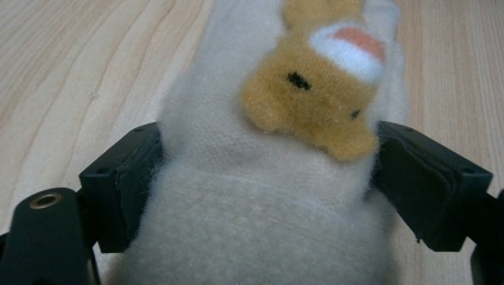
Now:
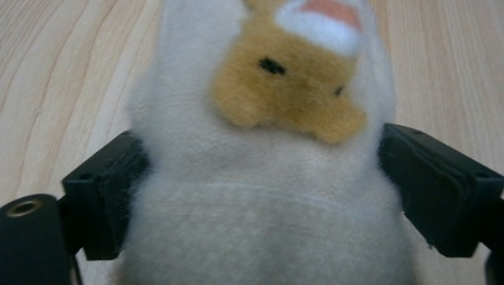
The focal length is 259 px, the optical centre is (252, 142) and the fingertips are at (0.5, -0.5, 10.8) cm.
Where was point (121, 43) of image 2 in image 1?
[175, 44]
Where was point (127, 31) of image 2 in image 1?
[182, 34]
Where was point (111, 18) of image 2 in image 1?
[168, 20]
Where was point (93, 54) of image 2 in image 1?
[148, 50]
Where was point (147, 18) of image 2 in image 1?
[201, 25]
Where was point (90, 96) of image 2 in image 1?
[143, 88]
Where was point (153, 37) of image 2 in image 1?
[199, 41]
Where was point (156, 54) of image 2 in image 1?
[197, 56]
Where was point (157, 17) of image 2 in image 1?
[205, 24]
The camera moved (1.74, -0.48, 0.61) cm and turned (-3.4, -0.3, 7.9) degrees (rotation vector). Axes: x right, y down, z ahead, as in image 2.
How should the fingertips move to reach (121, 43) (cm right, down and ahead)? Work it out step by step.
In image 1: (175, 44)
Lens distortion: small
With the camera's turn undone = (175, 44) rotated by (3.4, 0.3, -7.9) degrees = (161, 38)
Parallax in x = 161 - 121 = 40 px
Pixels from centre = 161 - 252 = -91 px
Depth = (focal length * move right - pixels from centre * move ahead) / parallax = (259 * 1.74 - (-91) * 0.61) / 40 = (450.66 - (-55.51)) / 40 = 506.17 / 40 = 12.7 cm
Right of the camera = (x - centre x) * depth / focal length = (121 - 252) * 12.7 / 259 = -6.4 cm
Down from the camera = (y - centre y) * depth / focal length = (43 - 142) * 12.7 / 259 = -4.9 cm
From the fingertips = (right, down, depth) - fingertips = (-6.4, -4.9, 12.7) - (0.5, -0.5, 10.8) = (-6.9, -4.4, 1.9) cm
Between the fingers? no
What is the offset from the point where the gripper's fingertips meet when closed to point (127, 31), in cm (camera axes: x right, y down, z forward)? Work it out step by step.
In image 1: (182, 34)
Lens distortion: small
With the camera's turn undone = (182, 34) rotated by (3.4, 0.3, -7.9) degrees = (166, 27)
Parallax in x = 166 - 127 = 39 px
Pixels from centre = 166 - 252 = -86 px
Depth = (focal length * move right - pixels from centre * move ahead) / parallax = (259 * 1.74 - (-86) * 0.61) / 39 = (450.66 - (-52.46)) / 39 = 503.12 / 39 = 12.9 cm
Right of the camera = (x - centre x) * depth / focal length = (127 - 252) * 12.9 / 259 = -6.2 cm
Down from the camera = (y - centre y) * depth / focal length = (31 - 142) * 12.9 / 259 = -5.5 cm
From the fingertips = (right, down, depth) - fingertips = (-6.2, -5.5, 12.9) - (0.5, -0.5, 10.8) = (-6.7, -5.0, 2.1) cm
Between the fingers? no
